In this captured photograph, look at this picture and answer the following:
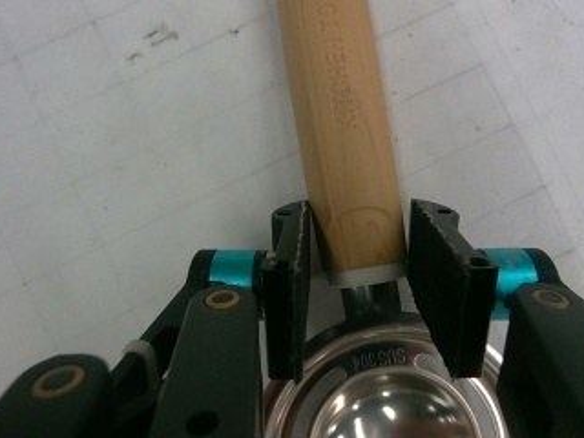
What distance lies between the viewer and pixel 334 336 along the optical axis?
0.086m

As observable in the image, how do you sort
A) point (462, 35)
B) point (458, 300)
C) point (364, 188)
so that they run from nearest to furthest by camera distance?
point (458, 300), point (364, 188), point (462, 35)

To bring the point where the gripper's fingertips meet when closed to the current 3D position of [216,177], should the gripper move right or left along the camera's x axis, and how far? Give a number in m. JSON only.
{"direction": "left", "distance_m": 0.037}

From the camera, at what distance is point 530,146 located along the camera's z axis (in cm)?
10.6

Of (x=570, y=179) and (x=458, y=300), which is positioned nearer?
(x=458, y=300)

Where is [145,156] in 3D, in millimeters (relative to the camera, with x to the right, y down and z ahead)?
(-40, -17, 112)

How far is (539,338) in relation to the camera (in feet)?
0.176

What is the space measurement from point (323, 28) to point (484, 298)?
7.1cm

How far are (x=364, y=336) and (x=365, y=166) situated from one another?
3.7cm

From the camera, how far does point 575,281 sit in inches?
4.07

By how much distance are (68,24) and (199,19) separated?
0.037 m

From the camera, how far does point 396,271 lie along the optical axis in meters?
0.088

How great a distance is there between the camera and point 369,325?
8.7 cm

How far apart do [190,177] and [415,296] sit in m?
0.067

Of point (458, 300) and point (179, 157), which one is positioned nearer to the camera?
point (458, 300)

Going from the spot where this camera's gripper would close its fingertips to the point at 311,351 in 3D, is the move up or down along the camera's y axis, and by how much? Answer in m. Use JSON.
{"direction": "down", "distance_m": 0.022}

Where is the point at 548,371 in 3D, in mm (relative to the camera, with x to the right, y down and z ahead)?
(34, 20, 50)

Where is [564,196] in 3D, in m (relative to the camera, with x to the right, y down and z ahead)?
(0.076, -0.006, 0.105)

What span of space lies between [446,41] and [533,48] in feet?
0.082

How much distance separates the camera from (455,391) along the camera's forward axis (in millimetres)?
83

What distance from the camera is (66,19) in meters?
0.115

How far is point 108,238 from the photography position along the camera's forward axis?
0.112 meters

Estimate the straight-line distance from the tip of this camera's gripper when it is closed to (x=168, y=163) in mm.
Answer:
55

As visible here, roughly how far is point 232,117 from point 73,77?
46mm

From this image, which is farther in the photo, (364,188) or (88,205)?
(88,205)

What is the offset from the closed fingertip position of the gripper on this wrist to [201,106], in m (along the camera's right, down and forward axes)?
(-0.041, -0.038, 0.000)

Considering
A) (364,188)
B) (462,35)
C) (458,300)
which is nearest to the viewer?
(458,300)
